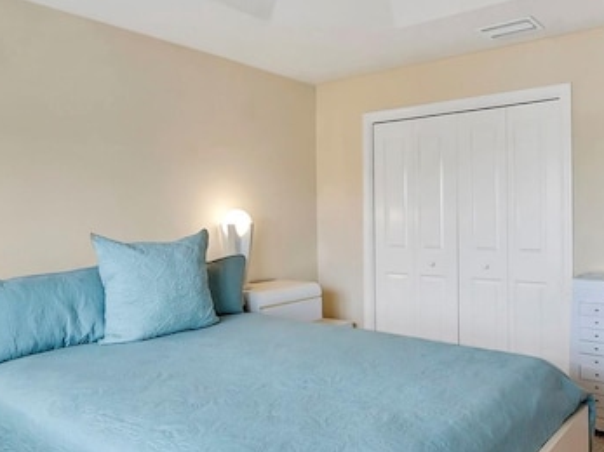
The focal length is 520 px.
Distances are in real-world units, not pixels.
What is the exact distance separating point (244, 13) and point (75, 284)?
67.2 inches

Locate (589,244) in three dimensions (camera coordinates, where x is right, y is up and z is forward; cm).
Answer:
(181, -12, 300)

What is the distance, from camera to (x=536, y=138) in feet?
10.6

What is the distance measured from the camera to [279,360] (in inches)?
89.4

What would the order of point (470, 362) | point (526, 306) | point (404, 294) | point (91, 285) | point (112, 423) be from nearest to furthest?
point (112, 423) → point (470, 362) → point (91, 285) → point (526, 306) → point (404, 294)

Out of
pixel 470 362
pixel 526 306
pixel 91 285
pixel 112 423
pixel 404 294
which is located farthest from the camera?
pixel 404 294

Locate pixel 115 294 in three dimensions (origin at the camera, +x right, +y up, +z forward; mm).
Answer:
(-886, -332, 2778)

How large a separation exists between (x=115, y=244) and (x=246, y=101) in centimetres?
167

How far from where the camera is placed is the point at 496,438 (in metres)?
1.60

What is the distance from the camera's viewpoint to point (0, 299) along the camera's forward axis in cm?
255

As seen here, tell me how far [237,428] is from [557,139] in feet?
8.70

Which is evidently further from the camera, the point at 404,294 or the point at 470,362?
the point at 404,294

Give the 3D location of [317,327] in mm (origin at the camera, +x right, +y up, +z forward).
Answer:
(103, -541, 2827)

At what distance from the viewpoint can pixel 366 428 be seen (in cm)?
155

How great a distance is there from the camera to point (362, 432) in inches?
60.4

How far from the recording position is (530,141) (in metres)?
3.27

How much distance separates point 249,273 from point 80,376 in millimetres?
1986

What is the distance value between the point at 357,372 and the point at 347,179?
8.40 ft

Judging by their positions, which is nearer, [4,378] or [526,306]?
[4,378]

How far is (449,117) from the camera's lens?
3713 mm

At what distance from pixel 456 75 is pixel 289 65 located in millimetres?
1277

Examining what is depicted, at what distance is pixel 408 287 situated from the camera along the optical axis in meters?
4.06

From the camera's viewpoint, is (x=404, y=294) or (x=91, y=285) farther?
(x=404, y=294)
